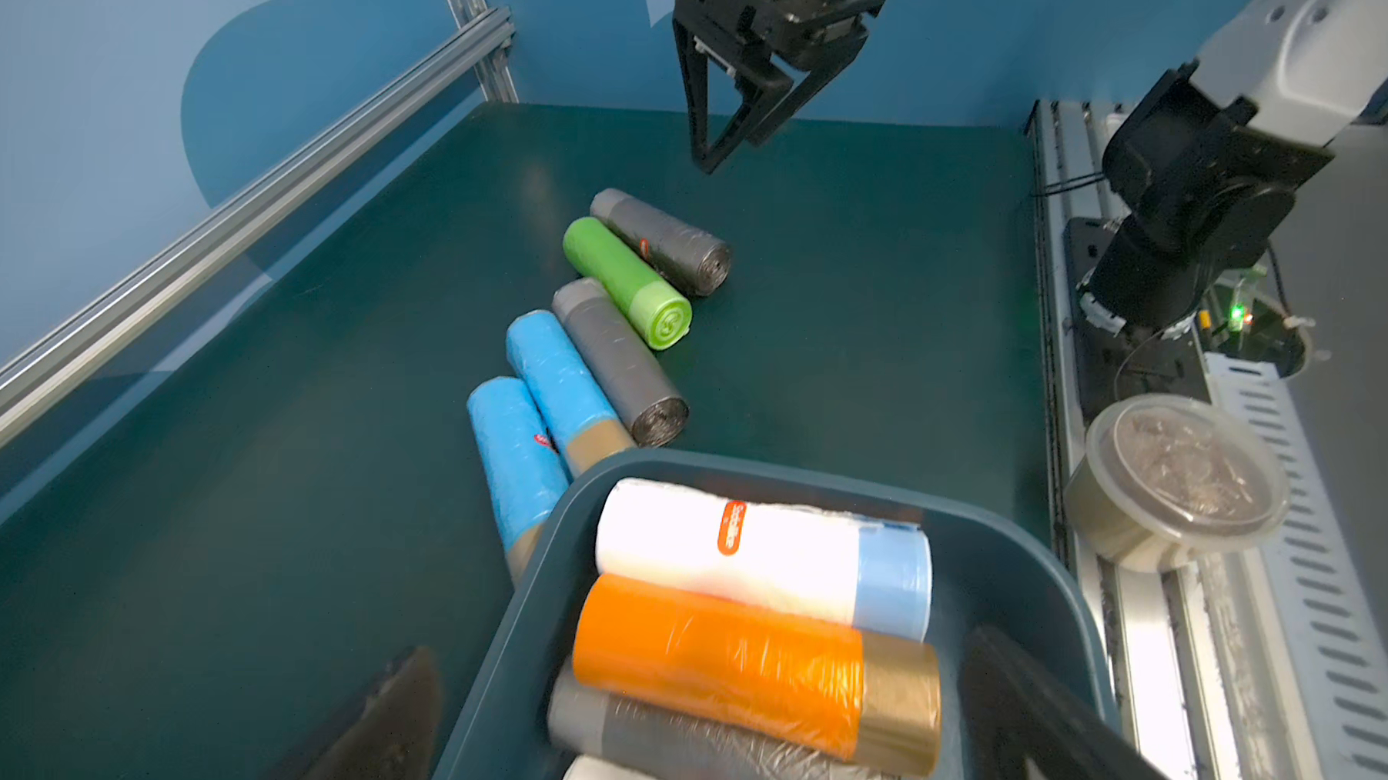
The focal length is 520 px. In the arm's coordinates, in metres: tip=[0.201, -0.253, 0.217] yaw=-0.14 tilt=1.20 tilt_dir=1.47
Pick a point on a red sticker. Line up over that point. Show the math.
Red sticker: at (728, 539)
Going straight down, the gripper lands at: (729, 754)
Gap right in the picture ≈ 0.006 m
Gap up in the picture ≈ 0.068 m
Picture right, in the arm's axes = (cos(yaw), sin(yaw)) = (cos(-0.14), sin(-0.14)) = (0.990, -0.140)
Picture up, in the arm's axes = (-sin(yaw), cos(yaw)) = (0.140, 0.990)
Move = gap right * picture right + gap up * picture up = 0.006 * (0.990, -0.140) + 0.068 * (0.140, 0.990) = (0.015, 0.066) m
Goal = tip + move = (0.201, -0.253) + (0.015, 0.066) = (0.216, -0.187) m
Distance to move = sqrt(0.015^2 + 0.066^2) = 0.068 m
Lined up to begin with (within 0.02 m)? 0.068 >= 0.02, so no
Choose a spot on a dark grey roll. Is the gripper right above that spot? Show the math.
Dark grey roll: at (677, 248)
Going straight down, the gripper lands at: (729, 754)
Gap right in the picture ≈ -0.026 m
Gap up in the picture ≈ 0.323 m
Picture right, in the arm's axes = (cos(yaw), sin(yaw)) = (cos(-0.14), sin(-0.14)) = (0.990, -0.140)
Picture up, in the arm's axes = (-sin(yaw), cos(yaw)) = (0.140, 0.990)
Move = gap right * picture right + gap up * picture up = -0.026 * (0.990, -0.140) + 0.323 * (0.140, 0.990) = (0.019, 0.323) m
Goal = tip + move = (0.201, -0.253) + (0.019, 0.323) = (0.220, 0.070) m
Distance to move = sqrt(0.019^2 + 0.323^2) = 0.324 m
Lined up (within 0.02 m)? 0.324 >= 0.02, so no
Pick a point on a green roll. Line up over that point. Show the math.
Green roll: at (600, 257)
Going straight down, the gripper lands at: (729, 754)
Gap right in the picture ≈ -0.093 m
Gap up in the picture ≈ 0.325 m
Picture right, in the arm's axes = (cos(yaw), sin(yaw)) = (cos(-0.14), sin(-0.14)) = (0.990, -0.140)
Picture up, in the arm's axes = (-sin(yaw), cos(yaw)) = (0.140, 0.990)
Move = gap right * picture right + gap up * picture up = -0.093 * (0.990, -0.140) + 0.325 * (0.140, 0.990) = (-0.047, 0.335) m
Goal = tip + move = (0.201, -0.253) + (-0.047, 0.335) = (0.154, 0.082) m
Distance to move = sqrt((-0.047)^2 + 0.335^2) = 0.338 m
Lined up to begin with (within 0.02 m)? 0.338 >= 0.02, so no
